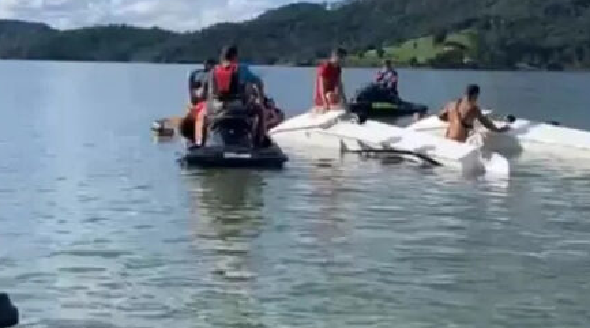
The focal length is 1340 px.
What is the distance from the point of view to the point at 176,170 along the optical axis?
880 inches

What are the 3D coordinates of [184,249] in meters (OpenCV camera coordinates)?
(-1.12, 0.87, 13.62)

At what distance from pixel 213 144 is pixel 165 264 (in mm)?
9108

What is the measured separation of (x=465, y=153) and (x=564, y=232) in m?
7.67

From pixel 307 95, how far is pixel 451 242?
59.0m

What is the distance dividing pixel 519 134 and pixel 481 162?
18.6 ft

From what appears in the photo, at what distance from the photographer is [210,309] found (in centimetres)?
1059

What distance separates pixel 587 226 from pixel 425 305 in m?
5.64

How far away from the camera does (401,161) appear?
24.7m

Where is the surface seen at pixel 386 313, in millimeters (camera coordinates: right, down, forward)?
(713, 1170, 10489)

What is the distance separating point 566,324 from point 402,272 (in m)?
2.44

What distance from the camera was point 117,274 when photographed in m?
12.1

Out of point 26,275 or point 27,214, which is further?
point 27,214

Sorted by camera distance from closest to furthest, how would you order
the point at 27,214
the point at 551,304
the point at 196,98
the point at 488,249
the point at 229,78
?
the point at 551,304, the point at 488,249, the point at 27,214, the point at 229,78, the point at 196,98

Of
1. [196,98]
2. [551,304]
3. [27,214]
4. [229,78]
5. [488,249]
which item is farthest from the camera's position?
[196,98]

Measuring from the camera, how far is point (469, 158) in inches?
897

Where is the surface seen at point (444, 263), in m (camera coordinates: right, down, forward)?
(1.45, 0.96, 12.97)

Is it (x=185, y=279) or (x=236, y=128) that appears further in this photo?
(x=236, y=128)

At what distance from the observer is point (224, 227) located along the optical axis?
600 inches

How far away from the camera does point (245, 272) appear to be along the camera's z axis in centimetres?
1228

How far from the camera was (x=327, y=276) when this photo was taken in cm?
1210

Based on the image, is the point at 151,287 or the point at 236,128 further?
the point at 236,128

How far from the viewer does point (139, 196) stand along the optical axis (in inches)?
728
